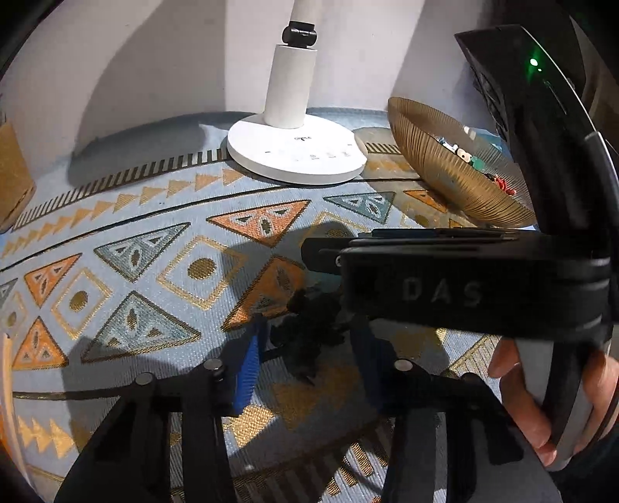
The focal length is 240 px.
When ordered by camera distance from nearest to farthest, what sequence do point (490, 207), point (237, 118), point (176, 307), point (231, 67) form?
point (176, 307), point (490, 207), point (231, 67), point (237, 118)

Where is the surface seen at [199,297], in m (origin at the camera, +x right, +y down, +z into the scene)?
(-0.064, 0.023, 0.131)

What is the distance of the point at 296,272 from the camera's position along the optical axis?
15.4cm

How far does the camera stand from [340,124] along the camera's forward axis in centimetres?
32.1

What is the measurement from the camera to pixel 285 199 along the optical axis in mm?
195

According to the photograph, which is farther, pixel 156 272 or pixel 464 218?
pixel 464 218

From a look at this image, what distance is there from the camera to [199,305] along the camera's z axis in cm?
12.8

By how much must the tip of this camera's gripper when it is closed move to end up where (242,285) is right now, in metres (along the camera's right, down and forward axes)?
(-0.039, -0.018, 0.011)

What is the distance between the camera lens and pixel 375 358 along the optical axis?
8.1 centimetres

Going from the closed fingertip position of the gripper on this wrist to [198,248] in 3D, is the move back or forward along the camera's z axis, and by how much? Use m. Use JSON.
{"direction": "forward", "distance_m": 0.020}

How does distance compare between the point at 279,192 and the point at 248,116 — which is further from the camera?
the point at 248,116

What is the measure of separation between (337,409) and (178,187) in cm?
20.8

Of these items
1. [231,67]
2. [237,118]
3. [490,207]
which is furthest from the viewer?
[237,118]

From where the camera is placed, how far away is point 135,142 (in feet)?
0.707

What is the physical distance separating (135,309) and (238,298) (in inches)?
2.67

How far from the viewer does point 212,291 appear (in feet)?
0.442

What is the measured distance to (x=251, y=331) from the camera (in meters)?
0.103

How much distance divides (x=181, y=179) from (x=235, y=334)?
0.154 m

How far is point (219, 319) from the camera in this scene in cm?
12.6

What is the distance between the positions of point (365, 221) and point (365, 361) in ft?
0.449

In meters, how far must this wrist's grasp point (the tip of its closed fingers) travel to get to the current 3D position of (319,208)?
0.100

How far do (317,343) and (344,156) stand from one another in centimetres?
18.6

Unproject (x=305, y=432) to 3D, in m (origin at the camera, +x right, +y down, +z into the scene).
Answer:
(-0.001, 0.088, 0.096)

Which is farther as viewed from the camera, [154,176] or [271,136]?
[271,136]

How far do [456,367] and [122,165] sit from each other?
1.194ft

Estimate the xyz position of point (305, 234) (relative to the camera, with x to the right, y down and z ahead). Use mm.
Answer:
(-1, -18, 176)

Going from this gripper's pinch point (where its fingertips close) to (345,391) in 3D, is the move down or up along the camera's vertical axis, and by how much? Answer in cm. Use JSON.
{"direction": "down", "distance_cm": 3.7}
